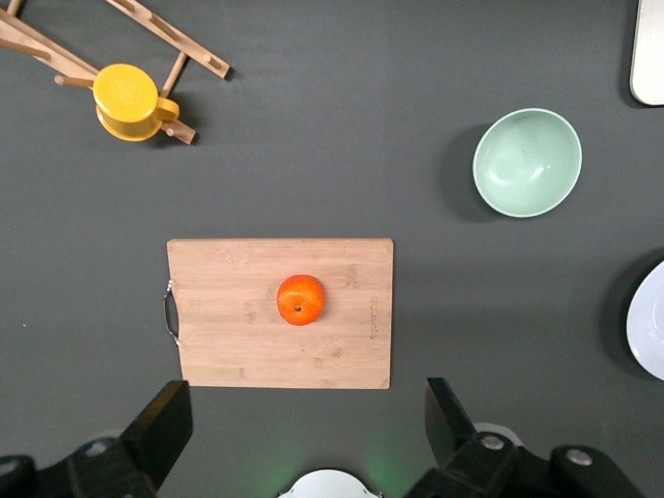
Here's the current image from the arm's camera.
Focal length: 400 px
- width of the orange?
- ~0.066 m
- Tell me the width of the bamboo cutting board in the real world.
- ~0.322 m
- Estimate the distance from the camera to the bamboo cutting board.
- ~0.621 m
